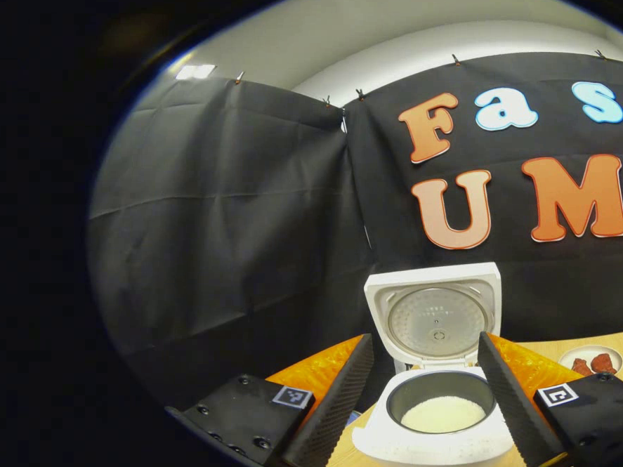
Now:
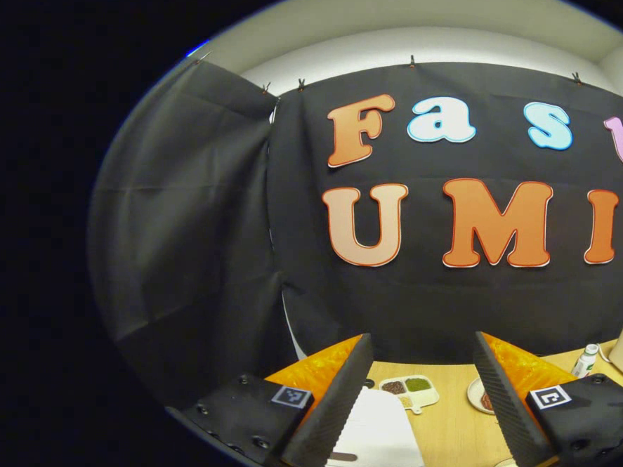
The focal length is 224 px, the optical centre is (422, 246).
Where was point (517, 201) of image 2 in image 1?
[590, 174]
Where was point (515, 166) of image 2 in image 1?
[581, 142]
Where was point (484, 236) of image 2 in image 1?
[567, 209]
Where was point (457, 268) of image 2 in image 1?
[546, 242]
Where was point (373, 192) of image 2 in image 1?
[458, 180]
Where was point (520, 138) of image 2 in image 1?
[579, 116]
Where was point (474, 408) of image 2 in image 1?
hidden
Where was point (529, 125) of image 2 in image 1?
[582, 103]
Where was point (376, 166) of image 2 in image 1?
[456, 157]
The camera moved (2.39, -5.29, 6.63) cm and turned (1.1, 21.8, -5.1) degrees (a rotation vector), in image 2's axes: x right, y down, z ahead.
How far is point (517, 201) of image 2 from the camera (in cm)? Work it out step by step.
Match in image 1: (590, 174)
Lens distortion: too large to triangulate
Depth ≈ 65.3 cm
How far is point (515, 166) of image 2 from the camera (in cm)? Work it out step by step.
Match in image 1: (581, 142)
Lens distortion: too large to triangulate
Depth ≈ 64.6 cm
